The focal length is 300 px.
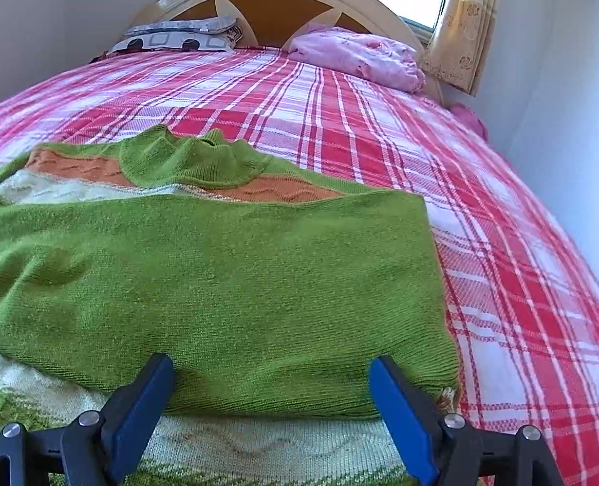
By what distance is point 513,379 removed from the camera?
0.431 ft

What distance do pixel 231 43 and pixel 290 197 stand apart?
1.312 m

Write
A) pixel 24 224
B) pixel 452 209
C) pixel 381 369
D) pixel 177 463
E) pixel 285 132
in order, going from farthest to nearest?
pixel 285 132, pixel 452 209, pixel 24 224, pixel 381 369, pixel 177 463

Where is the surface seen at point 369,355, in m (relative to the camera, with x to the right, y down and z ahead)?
(0.029, 0.045, 0.113)

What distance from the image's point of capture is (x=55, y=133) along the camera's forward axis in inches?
9.95

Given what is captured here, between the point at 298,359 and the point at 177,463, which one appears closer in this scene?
the point at 177,463

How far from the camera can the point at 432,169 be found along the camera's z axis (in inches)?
13.26

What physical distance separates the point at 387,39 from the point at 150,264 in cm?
134.6

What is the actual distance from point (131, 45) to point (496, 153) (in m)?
1.444

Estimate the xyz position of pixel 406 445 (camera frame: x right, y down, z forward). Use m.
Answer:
(0.032, 0.056, 0.066)

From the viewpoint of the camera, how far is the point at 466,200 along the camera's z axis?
0.300 m

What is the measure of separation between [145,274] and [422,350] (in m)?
0.126

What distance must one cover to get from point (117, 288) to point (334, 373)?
0.322 feet

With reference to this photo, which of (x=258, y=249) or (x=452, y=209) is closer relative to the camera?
(x=258, y=249)

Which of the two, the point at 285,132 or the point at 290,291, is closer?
the point at 290,291

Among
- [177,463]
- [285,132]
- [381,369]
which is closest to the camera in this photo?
[177,463]

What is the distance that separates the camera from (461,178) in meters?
0.350

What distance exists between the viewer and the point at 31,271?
0.334 feet

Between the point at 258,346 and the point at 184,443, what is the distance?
47mm

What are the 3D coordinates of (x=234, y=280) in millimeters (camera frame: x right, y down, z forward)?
(-29, 16, 129)

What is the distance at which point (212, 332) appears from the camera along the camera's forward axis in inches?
4.25

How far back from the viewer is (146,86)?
44.3 centimetres

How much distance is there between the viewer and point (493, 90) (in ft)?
4.315
